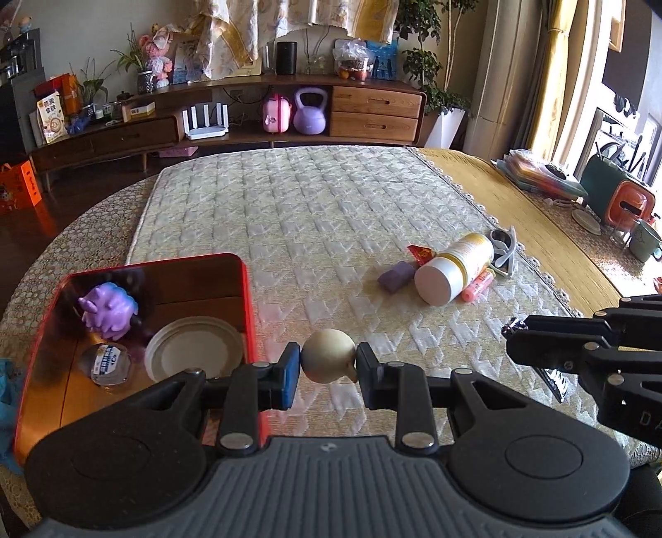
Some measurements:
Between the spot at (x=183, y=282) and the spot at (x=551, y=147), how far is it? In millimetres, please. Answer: 1972
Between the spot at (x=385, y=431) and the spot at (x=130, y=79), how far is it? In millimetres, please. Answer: 2160
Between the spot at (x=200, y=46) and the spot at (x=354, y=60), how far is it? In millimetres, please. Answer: 874
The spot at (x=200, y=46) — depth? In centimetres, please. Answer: 126.9
